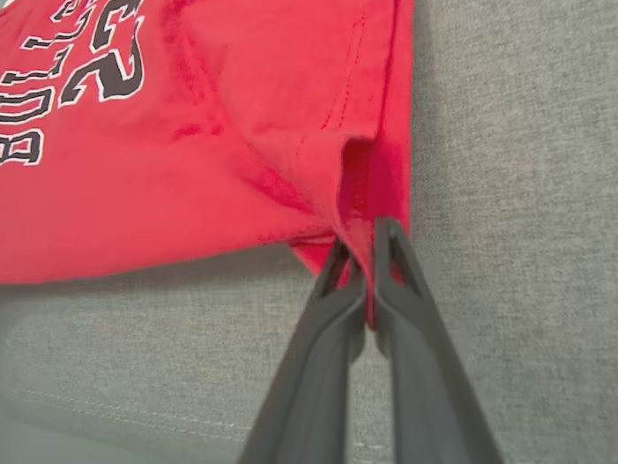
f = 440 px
- Now determine: point x=137, y=342 or point x=38, y=18, which is farther from the camera?
- Point x=38, y=18, by depth.
- From where this photo was taken, how far away is point x=419, y=30?
- It's about 0.138 m away.
- Would you say point x=467, y=189 or point x=257, y=23 is farther from the camera?
- Looks like point x=257, y=23.
- Quick sanity check: the garment at x=186, y=101 more than 0.079 m out from the camera? True or false?
- True.
- i need the depth for point x=147, y=102
- Its depth is about 0.191 m.
